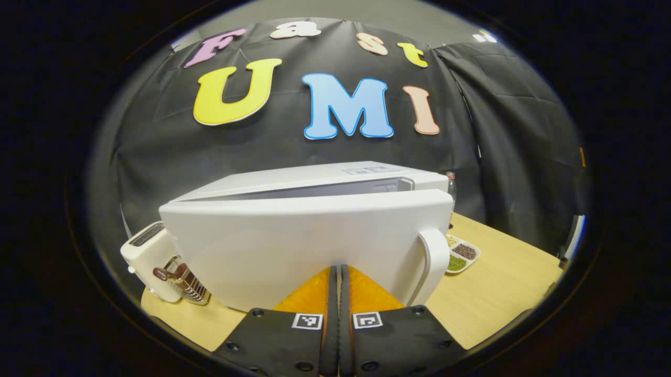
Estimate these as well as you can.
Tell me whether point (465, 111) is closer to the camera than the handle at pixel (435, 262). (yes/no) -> no
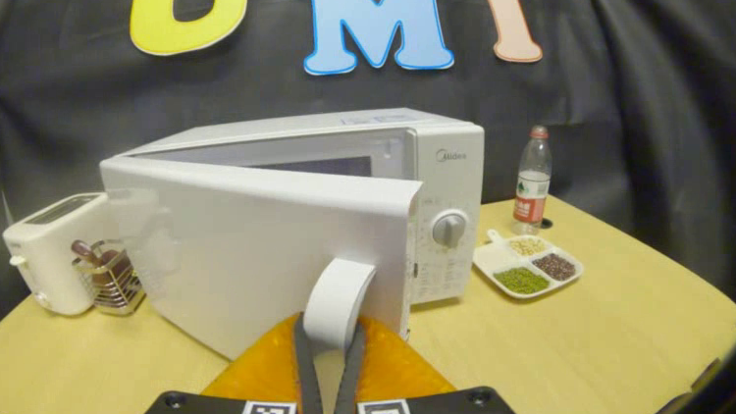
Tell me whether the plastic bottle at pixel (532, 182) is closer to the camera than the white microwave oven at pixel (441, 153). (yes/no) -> no
